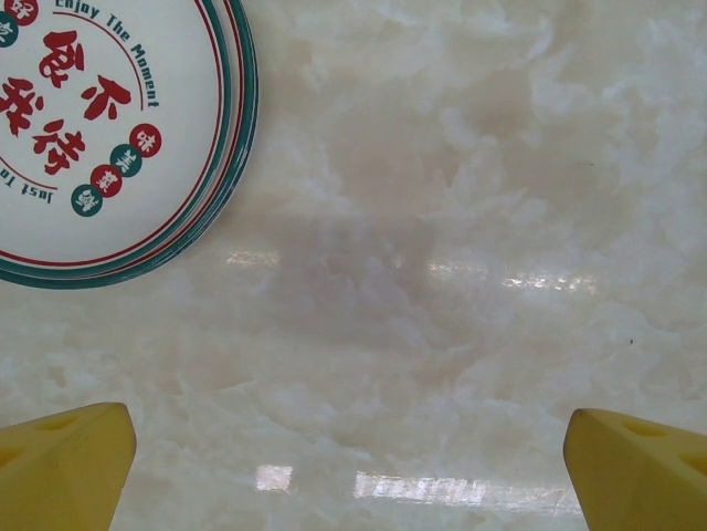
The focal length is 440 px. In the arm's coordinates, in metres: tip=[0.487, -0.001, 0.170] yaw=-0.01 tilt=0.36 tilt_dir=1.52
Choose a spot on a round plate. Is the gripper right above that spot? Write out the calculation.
Round plate: at (236, 138)
Spot straight below the gripper: (344, 304)
Error right in the image ≈ -0.053 m
Error up in the image ≈ 0.084 m
Image right, in the arm's axes = (cos(yaw), sin(yaw)) = (cos(-0.01), sin(-0.01)) = (1.000, -0.010)
Image up, in the arm's axes = (-sin(yaw), cos(yaw)) = (0.010, 1.000)
Move = error right × image right + error up × image up = -0.053 × (1.000, -0.010) + 0.084 × (0.010, 1.000) = (-0.052, 0.085) m
Target = tip + move = (0.487, -0.001) + (-0.052, 0.085) = (0.435, 0.084) m
Length of the move = √((-0.052)² + 0.085²) = 0.100 m
Lined up (within 0.02 m)? 0.100 ≥ 0.02, so no
